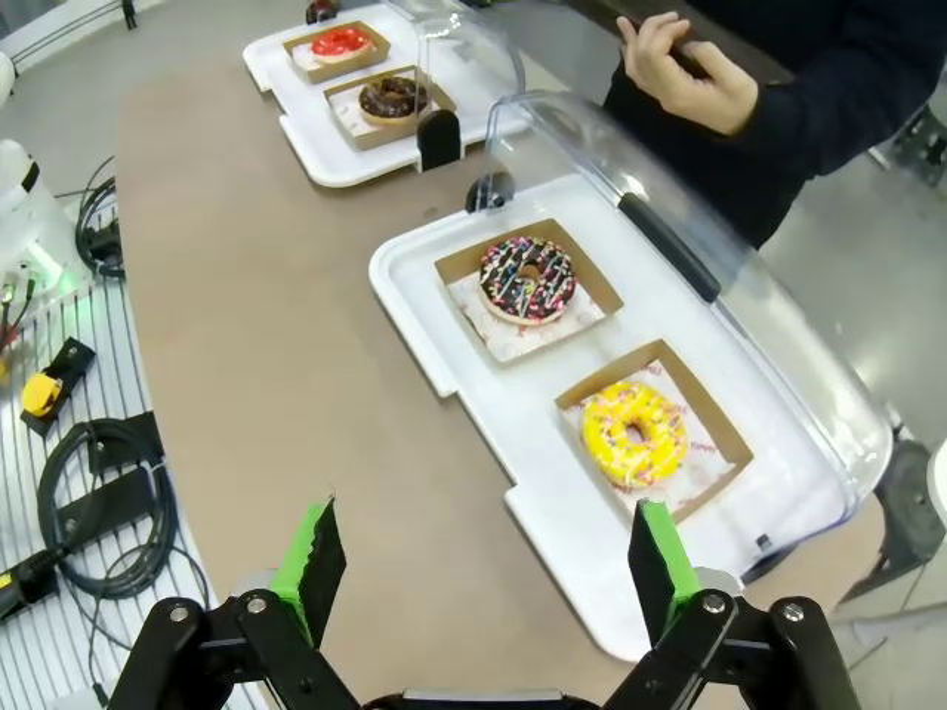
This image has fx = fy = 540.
the chocolate donut at column 527, row 274 grasp width: 3.6 in
